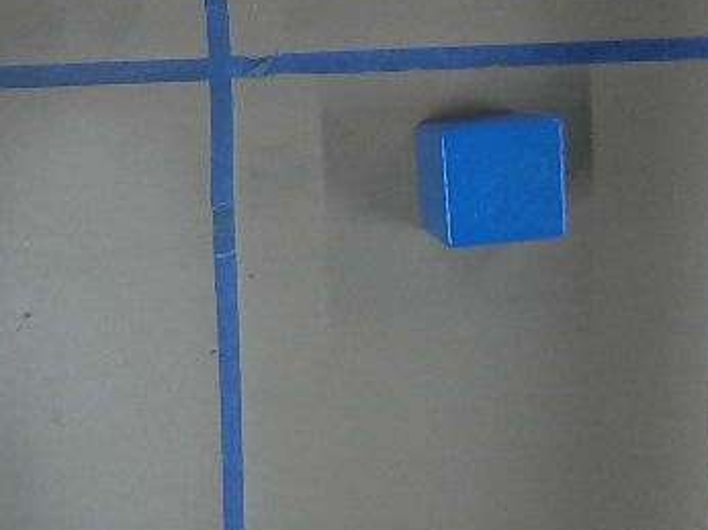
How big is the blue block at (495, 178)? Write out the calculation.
Real size ≈ 5.9 cm
Endpoints: (421, 185), (564, 173)
Size in pixels = √((564 − 421)² + (185 − 173)²) = 144 px
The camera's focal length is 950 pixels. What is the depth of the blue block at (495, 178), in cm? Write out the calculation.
Distance = focal length × real size ÷ size in pixels = 950 × 5.9 ÷ 144 = 38.9 cm
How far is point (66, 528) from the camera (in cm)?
46.3
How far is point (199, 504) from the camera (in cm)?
46.1
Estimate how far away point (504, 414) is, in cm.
45.2
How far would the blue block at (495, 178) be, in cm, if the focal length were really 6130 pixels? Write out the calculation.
Distance = focal length × real size ÷ size in pixels = 6130 × 5.9 ÷ 144 = 251.2 cm
